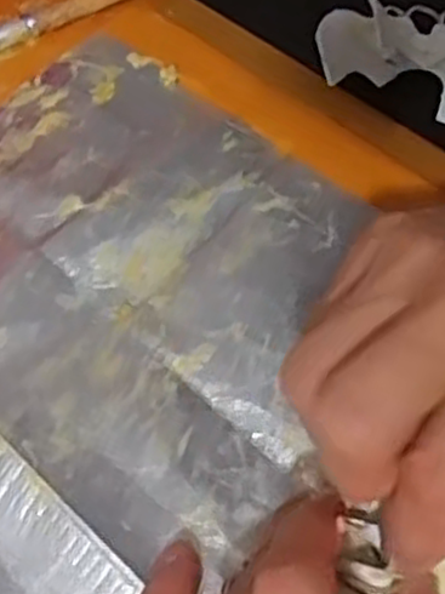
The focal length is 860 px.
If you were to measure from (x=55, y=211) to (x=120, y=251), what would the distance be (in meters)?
0.030

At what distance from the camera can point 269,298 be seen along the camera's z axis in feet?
0.997

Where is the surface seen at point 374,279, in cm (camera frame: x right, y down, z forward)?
(4.0, -0.5, 23.1)

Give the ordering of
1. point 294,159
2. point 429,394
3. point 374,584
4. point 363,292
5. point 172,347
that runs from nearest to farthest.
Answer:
point 429,394
point 363,292
point 374,584
point 172,347
point 294,159

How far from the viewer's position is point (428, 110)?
13.07 inches

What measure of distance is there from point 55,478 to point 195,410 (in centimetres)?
4.8

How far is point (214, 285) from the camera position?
1.011 feet

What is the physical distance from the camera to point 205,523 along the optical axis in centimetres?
27.6

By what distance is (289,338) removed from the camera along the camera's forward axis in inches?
11.70

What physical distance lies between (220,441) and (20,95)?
0.536 ft

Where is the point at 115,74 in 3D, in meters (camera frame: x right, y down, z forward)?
(-0.045, -0.093, 0.347)

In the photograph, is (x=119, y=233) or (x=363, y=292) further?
(x=119, y=233)

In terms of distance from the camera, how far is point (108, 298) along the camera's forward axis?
30.7 cm

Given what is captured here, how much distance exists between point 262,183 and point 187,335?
0.065 metres

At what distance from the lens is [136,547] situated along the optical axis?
272 mm

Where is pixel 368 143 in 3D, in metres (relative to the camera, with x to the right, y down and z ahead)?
(0.058, -0.061, 0.336)

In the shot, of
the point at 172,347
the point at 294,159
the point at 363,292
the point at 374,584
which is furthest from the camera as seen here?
the point at 294,159

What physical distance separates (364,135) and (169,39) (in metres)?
0.094

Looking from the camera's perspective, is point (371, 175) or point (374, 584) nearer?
point (374, 584)

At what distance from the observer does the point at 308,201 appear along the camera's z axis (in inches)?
12.57

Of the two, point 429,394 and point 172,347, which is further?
point 172,347

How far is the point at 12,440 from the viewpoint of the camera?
0.283 m
